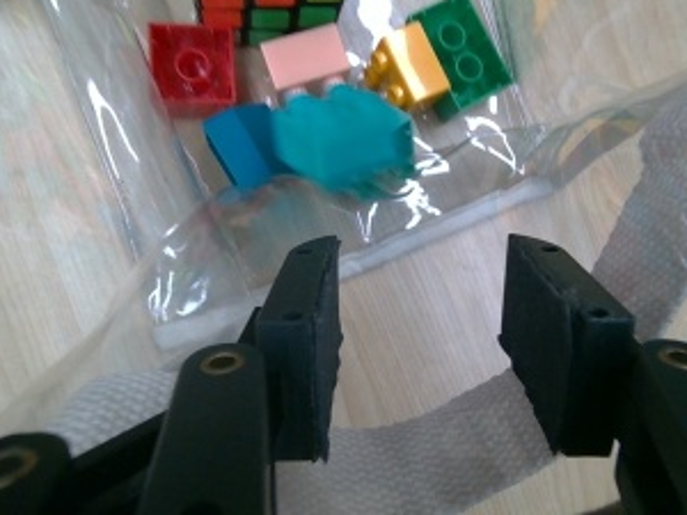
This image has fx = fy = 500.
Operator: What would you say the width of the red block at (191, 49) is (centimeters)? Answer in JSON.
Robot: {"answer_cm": 3.0}
